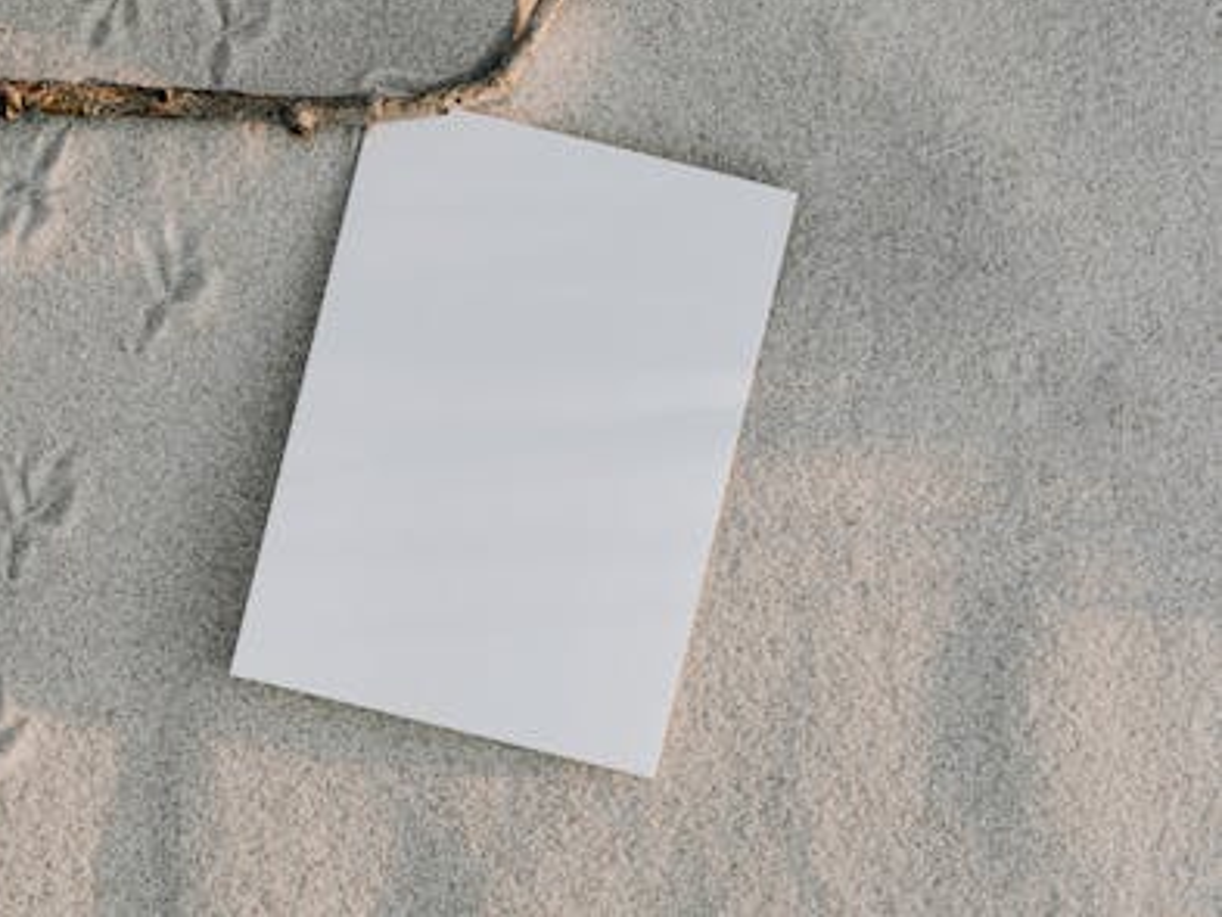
Query: Estimate, in the real 3D scene, the distance from the spot at pixel (x=418, y=281) to the blank white paper at (x=514, y=433). A rough figure will do.
Result: About 6 centimeters
Query: What's the camera's distance to the blank white paper at (x=514, y=433)? A rough figure will do.
Result: About 88 centimeters
Query: Work out how far the spot at pixel (x=290, y=408) is from the camera's viewpoint. A rough figure will do.
Result: About 89 centimeters
Query: Could you estimate how far the spot at pixel (x=418, y=281) is from the camera? A rough figure will do.
Result: About 88 centimeters
